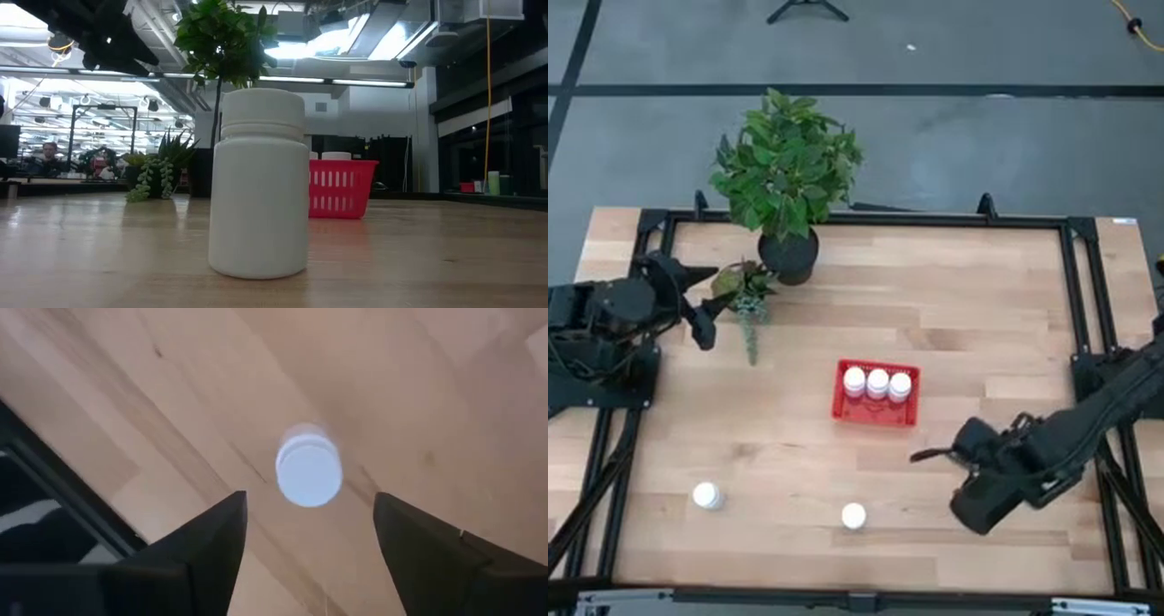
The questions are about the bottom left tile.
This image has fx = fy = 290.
What is the separation between the fingertips and the bottle cap @ x=308, y=472? (Unit: inches) A rough figure will do. Format: JSON
Answer: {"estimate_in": 2}
